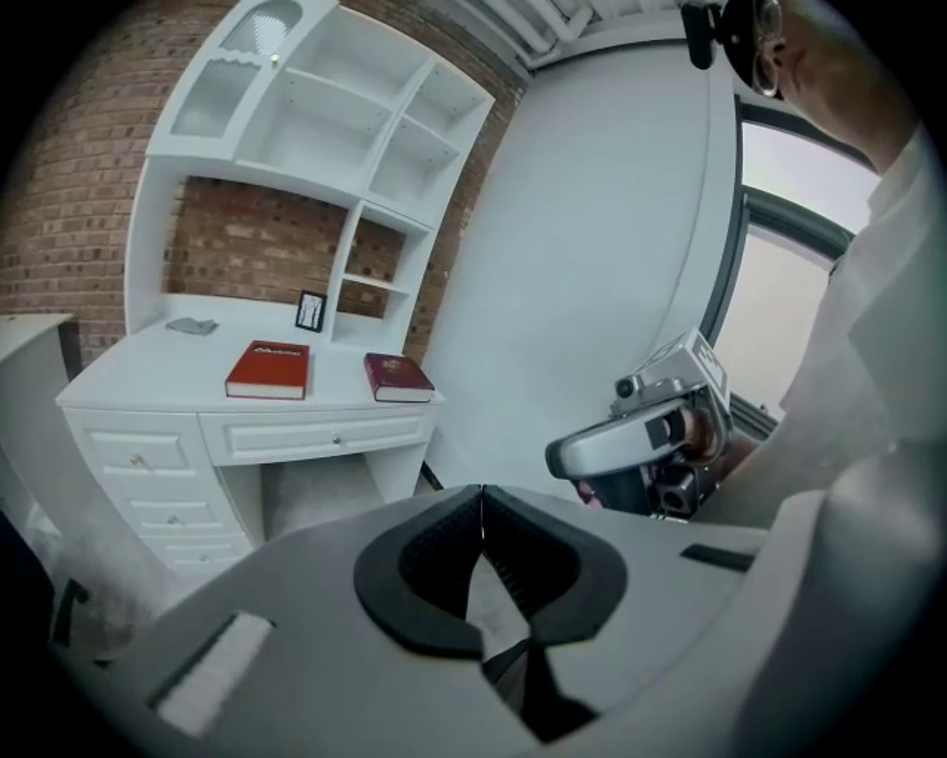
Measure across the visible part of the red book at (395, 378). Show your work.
True size: about 16.0 cm
Edge pixels: (369, 376), (428, 381)
Apparent size = sqrt((428 - 369)^2 + (381 - 376)^2) = 59 px
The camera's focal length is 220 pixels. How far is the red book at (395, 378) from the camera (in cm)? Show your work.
Depth = focal length * true size / apparent size = 220 * 16.0 / 59 = 59.7 cm
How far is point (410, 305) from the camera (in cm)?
83.7
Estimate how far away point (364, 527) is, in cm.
6.0
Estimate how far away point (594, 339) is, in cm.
66.6
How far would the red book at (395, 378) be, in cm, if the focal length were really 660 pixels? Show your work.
Depth = focal length * true size / apparent size = 660 * 16.0 / 59 = 179.0 cm
